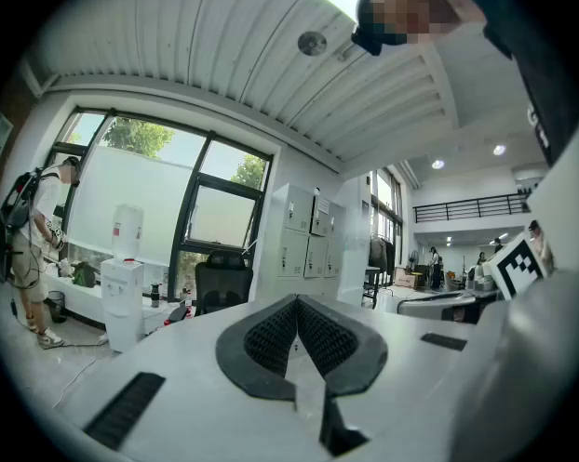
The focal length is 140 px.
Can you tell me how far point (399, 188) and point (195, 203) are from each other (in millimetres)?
7179

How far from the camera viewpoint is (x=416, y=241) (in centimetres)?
488.1

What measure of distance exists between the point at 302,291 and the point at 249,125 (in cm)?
207.2

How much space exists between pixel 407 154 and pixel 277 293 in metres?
2.33

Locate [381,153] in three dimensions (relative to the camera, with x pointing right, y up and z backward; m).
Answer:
(1.389, 1.176, -1.737)

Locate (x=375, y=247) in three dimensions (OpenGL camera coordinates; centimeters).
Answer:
(189.5, -37.6, -279.2)

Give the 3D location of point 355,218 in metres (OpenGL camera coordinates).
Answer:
(1.248, 0.229, -2.514)

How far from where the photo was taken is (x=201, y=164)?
1.46 m

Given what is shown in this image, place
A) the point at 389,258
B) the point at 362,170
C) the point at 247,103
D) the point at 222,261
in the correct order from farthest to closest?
the point at 389,258 > the point at 362,170 > the point at 247,103 > the point at 222,261

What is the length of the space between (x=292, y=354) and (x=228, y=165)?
2405 mm

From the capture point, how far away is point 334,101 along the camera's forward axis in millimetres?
1237

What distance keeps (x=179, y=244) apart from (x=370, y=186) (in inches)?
147.58

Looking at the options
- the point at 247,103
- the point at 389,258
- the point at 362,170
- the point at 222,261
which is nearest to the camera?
the point at 222,261

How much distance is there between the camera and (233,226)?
1850 mm

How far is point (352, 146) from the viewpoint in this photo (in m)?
1.92

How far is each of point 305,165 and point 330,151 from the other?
0.60 meters

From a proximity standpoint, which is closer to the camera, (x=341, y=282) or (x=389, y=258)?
(x=341, y=282)

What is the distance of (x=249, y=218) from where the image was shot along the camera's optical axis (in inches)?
76.68

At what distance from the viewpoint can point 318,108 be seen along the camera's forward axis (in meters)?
1.37

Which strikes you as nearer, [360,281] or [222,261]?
[222,261]

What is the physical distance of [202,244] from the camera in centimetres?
149.3

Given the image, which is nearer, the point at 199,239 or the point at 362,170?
the point at 199,239

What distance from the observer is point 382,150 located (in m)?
1.72
